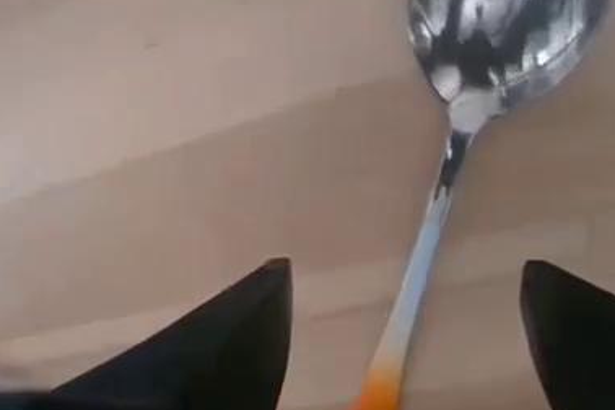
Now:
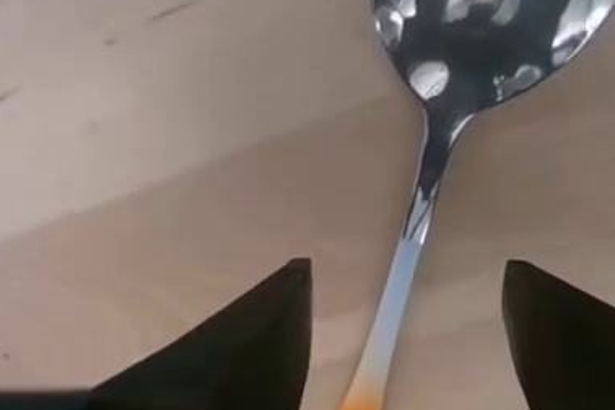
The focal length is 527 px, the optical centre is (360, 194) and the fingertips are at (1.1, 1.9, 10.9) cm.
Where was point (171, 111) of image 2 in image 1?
[266, 65]
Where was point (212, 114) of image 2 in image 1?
[296, 69]
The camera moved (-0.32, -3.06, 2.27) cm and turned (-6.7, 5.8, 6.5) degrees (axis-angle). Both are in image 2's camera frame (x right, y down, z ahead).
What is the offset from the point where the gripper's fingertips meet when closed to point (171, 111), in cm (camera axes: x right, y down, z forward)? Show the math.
Same point in image 1: (266, 65)
Lens distortion: small
With the camera's turn undone = (266, 65) rotated by (6.7, -5.8, -6.5) degrees = (187, 9)
Disparity in y = 9 - 111 = -102 px
Pixels from centre = 9 - 194 = -185 px
Depth = (focal length * move down - pixels from centre * move ahead) / disparity = (527 * (-3.06) - (-185) * 2.27) / (-102) = (-1612.62 - (-419.95)) / (-102) = -1192.67 / (-102) = 11.7 cm
Right of the camera = (x - centre x) * depth / focal length = (171 - 360) * 11.7 / 527 = -4.2 cm
Down from the camera = (y - centre y) * depth / focal length = (111 - 194) * 11.7 / 527 = -1.8 cm
From the fingertips = (right, down, depth) - fingertips = (-4.2, -1.8, 11.7) - (1.1, 1.9, 10.9) = (-5.3, -3.7, 0.8) cm
Would closing now pinch that exact spot? no
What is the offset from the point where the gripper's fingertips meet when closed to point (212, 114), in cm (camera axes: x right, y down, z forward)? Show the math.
Same point in image 1: (296, 69)
Lens distortion: small
With the camera's turn undone = (296, 69) rotated by (6.7, -5.8, -6.5) degrees = (220, 10)
Disparity in y = 10 - 114 = -104 px
Pixels from centre = 10 - 194 = -184 px
Depth = (focal length * move down - pixels from centre * move ahead) / disparity = (527 * (-3.06) - (-184) * 2.27) / (-104) = (-1612.62 - (-417.68)) / (-104) = -1194.94 / (-104) = 11.5 cm
Right of the camera = (x - centre x) * depth / focal length = (212 - 360) * 11.5 / 527 = -3.2 cm
Down from the camera = (y - centre y) * depth / focal length = (114 - 194) * 11.5 / 527 = -1.7 cm
From the fingertips = (right, down, depth) - fingertips = (-3.2, -1.7, 11.5) - (1.1, 1.9, 10.9) = (-4.3, -3.6, 0.6) cm
Would closing now pinch that exact spot? no
